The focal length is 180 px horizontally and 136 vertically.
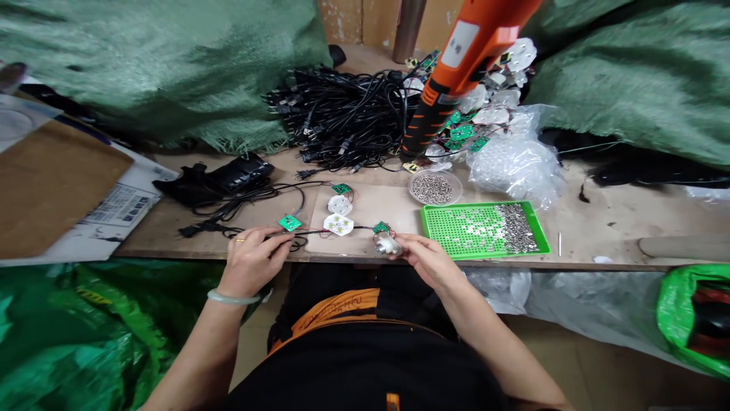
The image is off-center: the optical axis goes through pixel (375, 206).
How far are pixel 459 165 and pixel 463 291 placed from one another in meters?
0.379

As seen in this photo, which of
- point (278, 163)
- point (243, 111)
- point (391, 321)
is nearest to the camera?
point (391, 321)

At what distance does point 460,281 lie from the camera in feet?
0.869

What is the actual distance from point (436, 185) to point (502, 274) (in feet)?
2.041

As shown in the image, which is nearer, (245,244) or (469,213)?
(245,244)

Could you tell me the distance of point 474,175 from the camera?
397 millimetres

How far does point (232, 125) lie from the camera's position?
0.359 metres

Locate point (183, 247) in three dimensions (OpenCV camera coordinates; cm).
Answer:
(-38.3, 10.9, 36.0)

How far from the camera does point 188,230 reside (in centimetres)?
35.8

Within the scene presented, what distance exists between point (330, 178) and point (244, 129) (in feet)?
0.677

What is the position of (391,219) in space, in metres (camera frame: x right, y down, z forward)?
(0.036, 0.038, 0.403)

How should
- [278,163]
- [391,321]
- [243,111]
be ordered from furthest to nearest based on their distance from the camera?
[278,163] → [243,111] → [391,321]

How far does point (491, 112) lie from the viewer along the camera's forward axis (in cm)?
33.7

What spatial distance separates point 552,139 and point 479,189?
9.26 inches

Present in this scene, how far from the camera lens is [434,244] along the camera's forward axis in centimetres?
30.9

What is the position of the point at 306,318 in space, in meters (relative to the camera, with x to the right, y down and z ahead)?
(-0.131, 0.283, 0.345)

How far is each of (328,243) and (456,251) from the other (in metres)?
0.270

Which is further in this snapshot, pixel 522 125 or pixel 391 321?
pixel 522 125

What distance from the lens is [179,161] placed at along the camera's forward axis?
405 mm

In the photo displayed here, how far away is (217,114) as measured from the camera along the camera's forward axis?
0.325m

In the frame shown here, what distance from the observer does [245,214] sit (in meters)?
0.392

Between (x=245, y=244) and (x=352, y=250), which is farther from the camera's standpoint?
(x=352, y=250)

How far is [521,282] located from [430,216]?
60.2 cm
